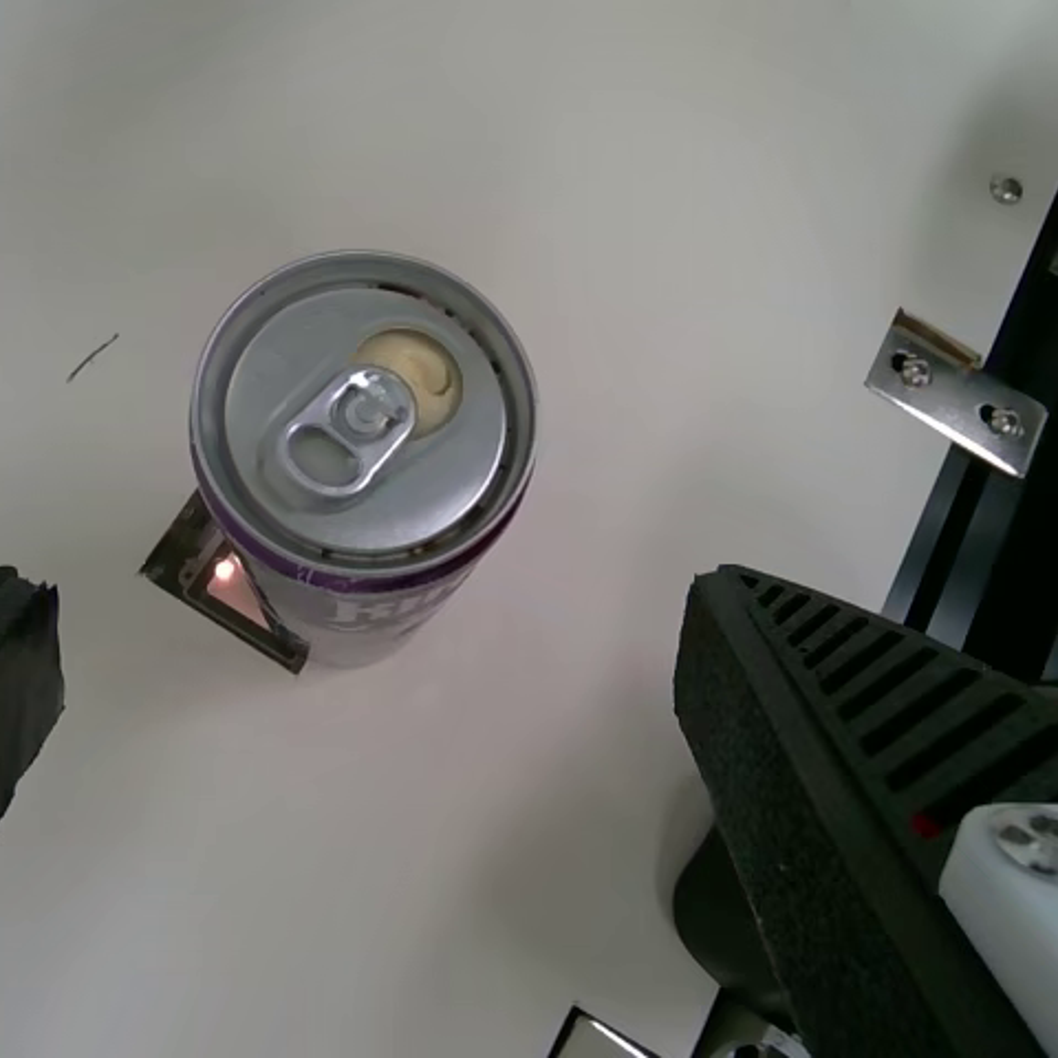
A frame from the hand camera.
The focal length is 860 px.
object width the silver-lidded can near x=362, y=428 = 6 centimeters
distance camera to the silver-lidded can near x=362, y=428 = 13 centimeters
